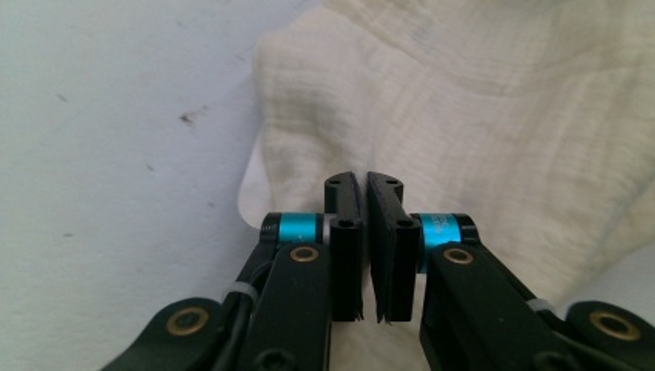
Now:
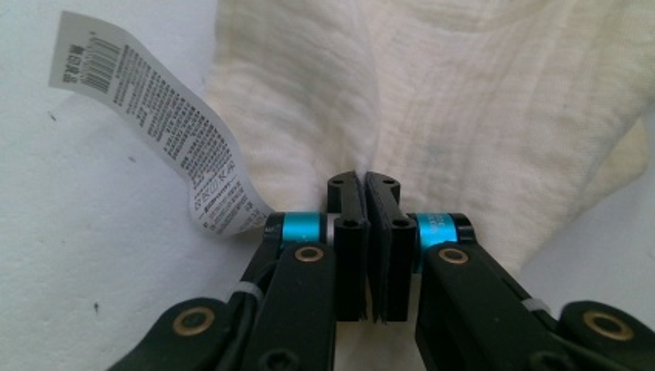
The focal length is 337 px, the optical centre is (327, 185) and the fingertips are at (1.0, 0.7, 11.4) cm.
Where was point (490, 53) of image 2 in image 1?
[517, 119]
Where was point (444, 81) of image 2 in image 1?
[475, 140]
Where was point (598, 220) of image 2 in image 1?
[625, 275]
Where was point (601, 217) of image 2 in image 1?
[628, 272]
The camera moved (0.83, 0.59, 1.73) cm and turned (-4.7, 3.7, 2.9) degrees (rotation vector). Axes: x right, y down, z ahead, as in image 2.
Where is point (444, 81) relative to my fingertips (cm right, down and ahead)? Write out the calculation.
Match in image 1: (475, 140)
Lens distortion: small
Without the rotation = (475, 140) rotated by (4.7, -3.7, -2.9) degrees = (449, 106)
Disparity in y = 106 − 81 = 25 px
Pixels from centre = 106 − 185 = -79 px
Depth = (focal length × move down − pixels from centre × move ahead) ÷ disparity = (337 × 0.59 − (-79) × 1.73) ÷ 25 = (198.83 − (-136.67)) ÷ 25 = 335.5 ÷ 25 = 13.4 cm
Right of the camera = (x − centre x) × depth ÷ focal length = (444 − 327) × 13.4 ÷ 337 = 4.7 cm
Down from the camera = (y − centre y) × depth ÷ focal length = (81 − 185) × 13.4 ÷ 337 = -4.1 cm
From the fingertips = (right, down, depth) − fingertips = (4.7, -4.1, 13.4) − (1.0, 0.7, 11.4) = (3.7, -4.8, 2.0) cm
Between the fingers? no
